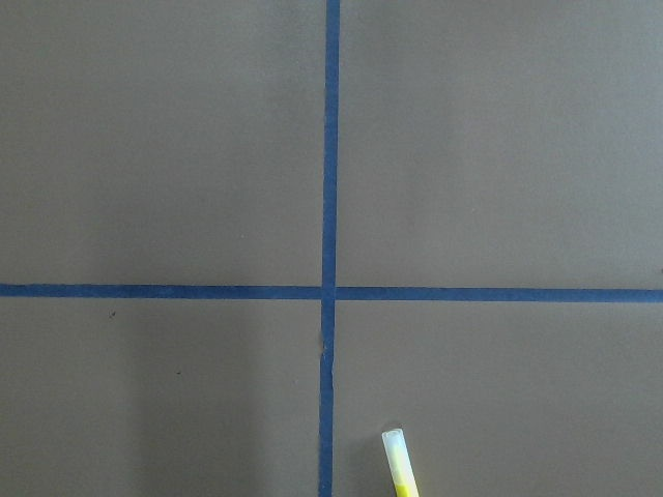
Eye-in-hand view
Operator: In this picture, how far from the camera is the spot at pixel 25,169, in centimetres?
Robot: 35.5
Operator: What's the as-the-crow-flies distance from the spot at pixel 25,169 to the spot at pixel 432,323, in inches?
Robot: 12.8
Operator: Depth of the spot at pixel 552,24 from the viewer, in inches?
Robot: 14.6
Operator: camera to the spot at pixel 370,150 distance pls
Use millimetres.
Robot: 363
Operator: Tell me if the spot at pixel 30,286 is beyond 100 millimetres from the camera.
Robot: yes
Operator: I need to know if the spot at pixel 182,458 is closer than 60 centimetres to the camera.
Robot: yes
